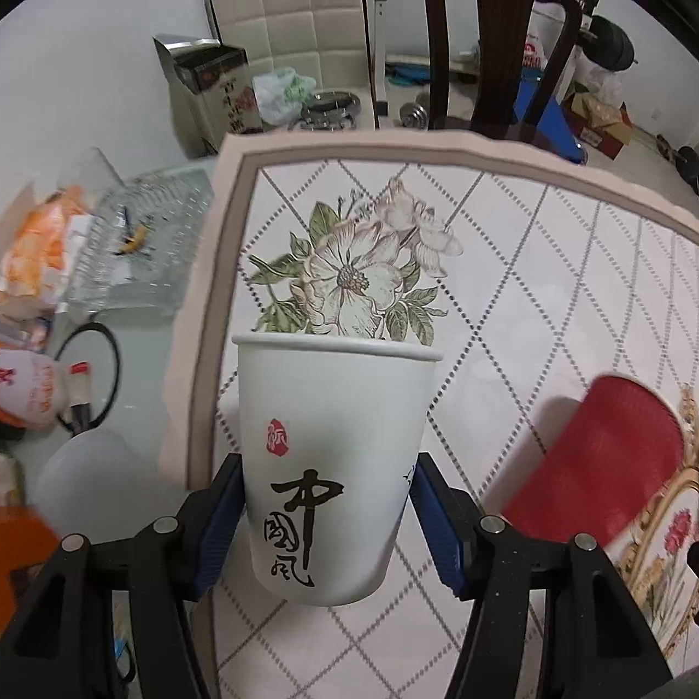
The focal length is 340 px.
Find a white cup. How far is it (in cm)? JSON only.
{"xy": [332, 413], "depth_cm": 8.2}
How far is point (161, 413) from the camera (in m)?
0.23
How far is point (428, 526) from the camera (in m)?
0.09
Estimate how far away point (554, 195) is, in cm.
23.9
